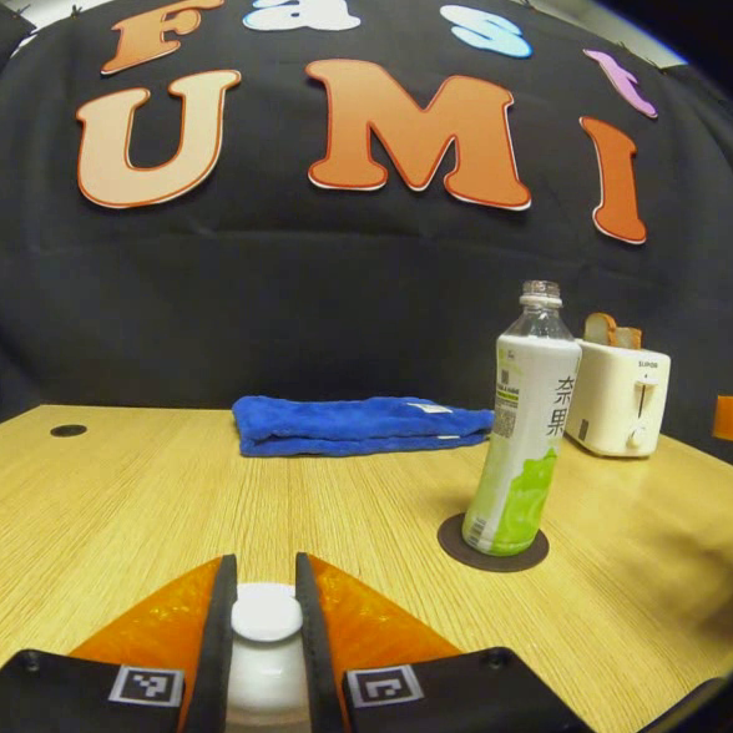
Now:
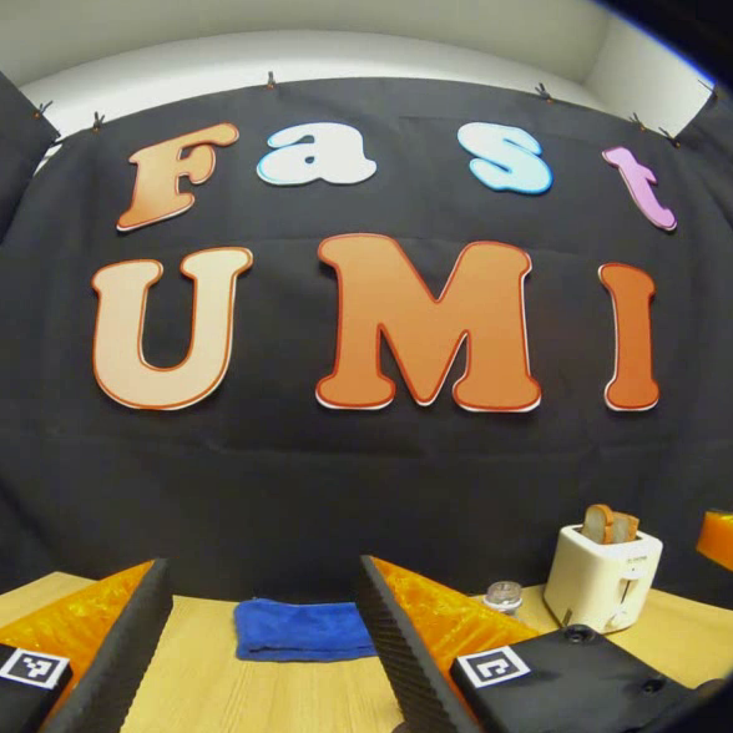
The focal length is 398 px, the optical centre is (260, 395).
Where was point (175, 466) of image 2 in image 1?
[165, 263]
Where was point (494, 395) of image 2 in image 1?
[485, 191]
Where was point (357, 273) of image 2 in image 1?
[344, 85]
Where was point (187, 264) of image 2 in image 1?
[175, 86]
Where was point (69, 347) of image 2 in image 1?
[51, 174]
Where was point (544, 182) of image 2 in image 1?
[524, 52]
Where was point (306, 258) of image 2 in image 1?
[293, 76]
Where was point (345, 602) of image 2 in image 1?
[350, 400]
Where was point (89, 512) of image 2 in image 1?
[75, 329]
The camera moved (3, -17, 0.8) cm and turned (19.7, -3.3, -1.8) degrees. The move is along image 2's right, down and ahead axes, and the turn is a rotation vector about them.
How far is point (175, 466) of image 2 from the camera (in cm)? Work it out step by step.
Same point in image 1: (165, 263)
Lens distortion: too large to triangulate
Estimated depth ≈ 66.7 cm
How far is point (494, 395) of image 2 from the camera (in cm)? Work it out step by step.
Same point in image 1: (485, 191)
Lens distortion: too large to triangulate
Estimated depth ≈ 53.9 cm
